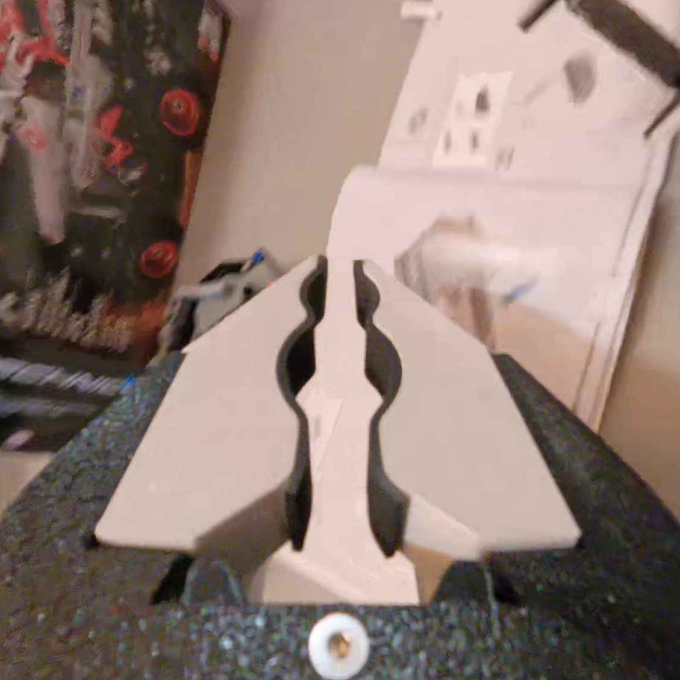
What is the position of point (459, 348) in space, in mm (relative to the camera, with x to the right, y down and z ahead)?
(25, 1, 99)

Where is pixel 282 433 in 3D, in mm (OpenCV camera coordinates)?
(-9, 15, 80)

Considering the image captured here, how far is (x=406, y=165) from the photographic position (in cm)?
24.2

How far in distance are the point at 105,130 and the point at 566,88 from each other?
0.235 m

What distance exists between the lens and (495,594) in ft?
0.207

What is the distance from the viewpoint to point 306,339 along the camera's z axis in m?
0.105

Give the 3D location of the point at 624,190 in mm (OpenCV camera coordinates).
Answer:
(105, -56, 175)

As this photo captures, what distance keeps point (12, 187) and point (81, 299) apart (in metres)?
0.060

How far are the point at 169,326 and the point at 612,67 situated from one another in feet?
0.775

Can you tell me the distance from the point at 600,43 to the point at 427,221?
11.4cm

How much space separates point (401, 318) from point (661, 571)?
62mm

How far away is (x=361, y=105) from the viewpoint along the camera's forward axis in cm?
26.9

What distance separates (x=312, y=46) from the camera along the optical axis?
0.299m

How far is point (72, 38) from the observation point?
242mm

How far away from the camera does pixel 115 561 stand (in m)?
0.063

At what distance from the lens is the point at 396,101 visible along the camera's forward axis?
25.8 cm

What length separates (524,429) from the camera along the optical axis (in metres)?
0.081
